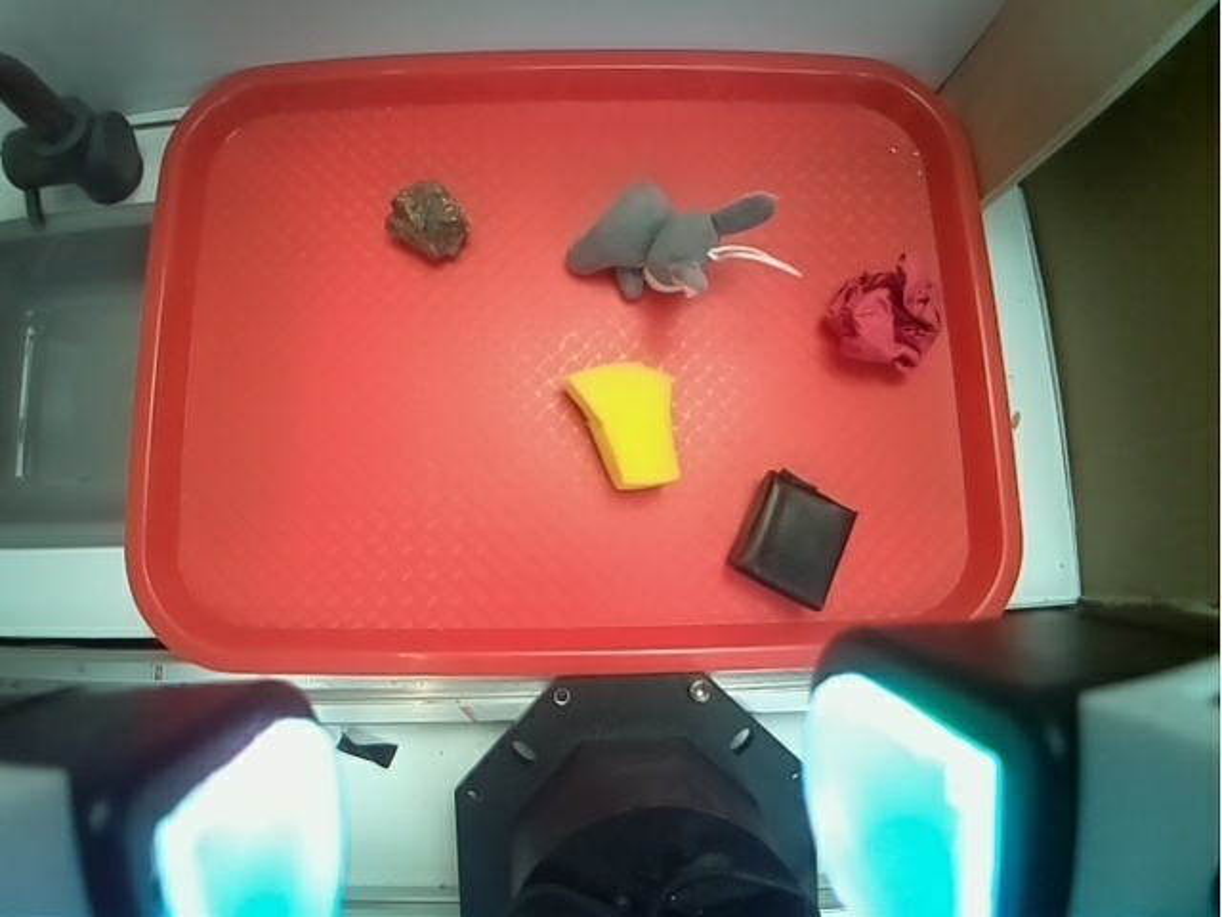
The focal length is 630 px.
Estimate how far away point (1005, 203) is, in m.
0.31
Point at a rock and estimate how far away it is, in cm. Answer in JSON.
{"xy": [426, 220], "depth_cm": 28.4}
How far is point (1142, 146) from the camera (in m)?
0.24
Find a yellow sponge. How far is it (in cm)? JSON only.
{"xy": [631, 423], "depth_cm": 26.0}
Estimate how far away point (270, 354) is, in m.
0.29
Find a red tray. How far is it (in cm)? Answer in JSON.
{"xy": [380, 554], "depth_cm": 28.3}
